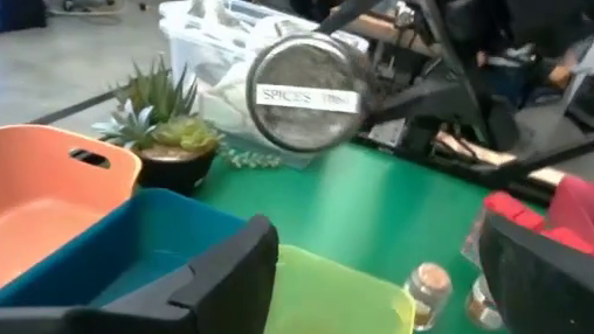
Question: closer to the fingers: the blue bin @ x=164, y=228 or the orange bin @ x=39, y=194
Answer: The blue bin.

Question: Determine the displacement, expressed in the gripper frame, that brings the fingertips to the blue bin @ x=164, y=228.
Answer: Left by 6.9 inches / down by 4.5 inches / forward by 8.3 inches.

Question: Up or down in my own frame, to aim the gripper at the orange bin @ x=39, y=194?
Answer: Down.

